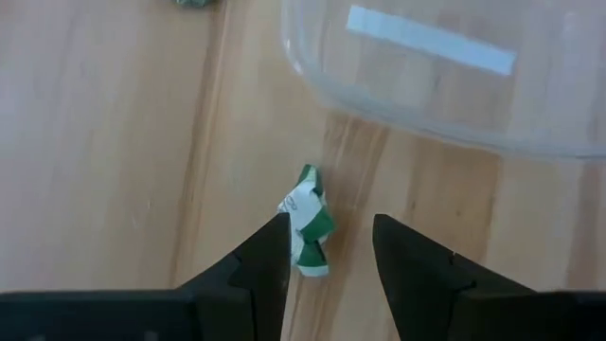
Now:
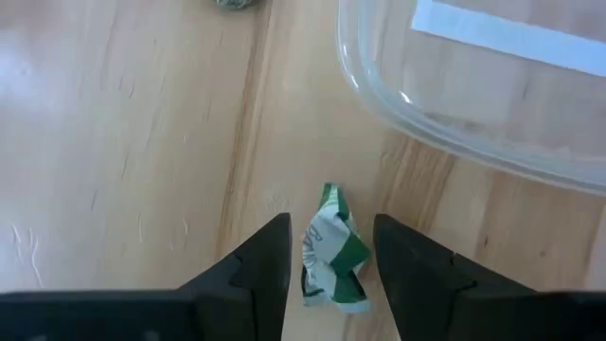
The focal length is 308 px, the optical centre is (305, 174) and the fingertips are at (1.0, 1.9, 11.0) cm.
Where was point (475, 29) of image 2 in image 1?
[398, 31]
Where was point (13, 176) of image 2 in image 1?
out of view
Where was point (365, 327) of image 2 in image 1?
[315, 288]
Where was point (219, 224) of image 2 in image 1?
[181, 199]
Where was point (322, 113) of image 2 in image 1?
[272, 99]
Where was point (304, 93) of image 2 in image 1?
[256, 83]
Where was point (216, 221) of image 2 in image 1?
[178, 197]
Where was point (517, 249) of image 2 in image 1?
[438, 211]
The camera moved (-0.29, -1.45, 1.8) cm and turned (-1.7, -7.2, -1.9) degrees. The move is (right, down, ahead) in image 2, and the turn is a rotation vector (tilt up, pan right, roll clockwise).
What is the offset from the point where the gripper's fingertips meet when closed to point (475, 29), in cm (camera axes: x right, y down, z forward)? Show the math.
In image 1: (398, 31)
Lens distortion: small
With the camera's turn undone = (398, 31) rotated by (1.7, 7.2, 1.9) degrees = (449, 16)
Shift in x = 449 - 475 = -26 px
Pixels from centre = 449 - 305 = 144 px
Depth = (focal length * move right - pixels from centre * move ahead) / shift = (308 * (-0.29) - 144 * 1.8) / (-26) = (-89.32 - 259.2) / (-26) = -348.52 / (-26) = 13.4 cm
Right of the camera = (x - centre x) * depth / focal length = (475 - 305) * 13.4 / 308 = 7.4 cm
Down from the camera = (y - centre y) * depth / focal length = (29 - 174) * 13.4 / 308 = -6.3 cm
Offset = (right, down, depth) - fingertips = (7.4, -6.3, 13.4) - (1.0, 1.9, 11.0) = (6.4, -8.2, 2.4) cm
Between the fingers? no
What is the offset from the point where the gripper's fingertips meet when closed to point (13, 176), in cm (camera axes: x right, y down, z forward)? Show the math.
In image 1: out of view, so can't triangulate
Estimated depth: about 12.9 cm
Right of the camera: about -12.4 cm
Down from the camera: about 0.1 cm
Offset = (right, down, depth) - fingertips = (-12.4, 0.1, 12.9) - (1.0, 1.9, 11.0) = (-13.4, -1.8, 1.9) cm
Between the fingers? no
